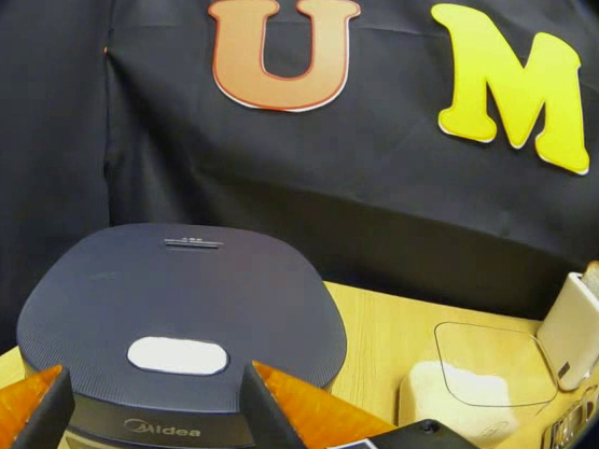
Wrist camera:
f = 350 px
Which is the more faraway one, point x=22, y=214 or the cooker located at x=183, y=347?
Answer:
point x=22, y=214
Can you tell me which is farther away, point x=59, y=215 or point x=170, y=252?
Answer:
point x=59, y=215
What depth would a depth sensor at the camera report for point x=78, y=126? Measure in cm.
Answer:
61.0cm
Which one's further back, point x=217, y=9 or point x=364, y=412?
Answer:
point x=217, y=9
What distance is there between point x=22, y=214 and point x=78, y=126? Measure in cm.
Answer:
26.7cm
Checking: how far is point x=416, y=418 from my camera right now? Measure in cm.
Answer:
29.0cm
